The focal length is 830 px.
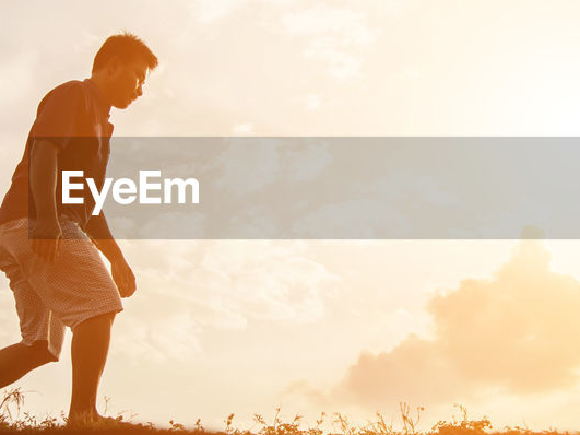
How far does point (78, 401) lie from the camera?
5.66 metres

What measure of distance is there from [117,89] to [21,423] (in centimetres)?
254

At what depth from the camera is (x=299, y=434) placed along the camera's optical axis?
576 centimetres

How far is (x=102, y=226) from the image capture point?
6502mm

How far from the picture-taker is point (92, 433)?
17.3ft

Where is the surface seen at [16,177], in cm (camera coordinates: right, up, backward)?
(-204, 30, -604)

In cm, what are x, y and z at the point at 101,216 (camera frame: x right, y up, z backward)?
(-151, 1, -649)

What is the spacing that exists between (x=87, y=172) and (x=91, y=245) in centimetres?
56

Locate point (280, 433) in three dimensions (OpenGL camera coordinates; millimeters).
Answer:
(-80, -1464, -5709)

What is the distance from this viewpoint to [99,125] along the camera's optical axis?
6.15 meters

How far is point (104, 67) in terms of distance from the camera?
6.30m

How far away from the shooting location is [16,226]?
591 cm

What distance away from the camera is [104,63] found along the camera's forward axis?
6.30 meters

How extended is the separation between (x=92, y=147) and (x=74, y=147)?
0.45 feet

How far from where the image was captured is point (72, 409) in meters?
5.68
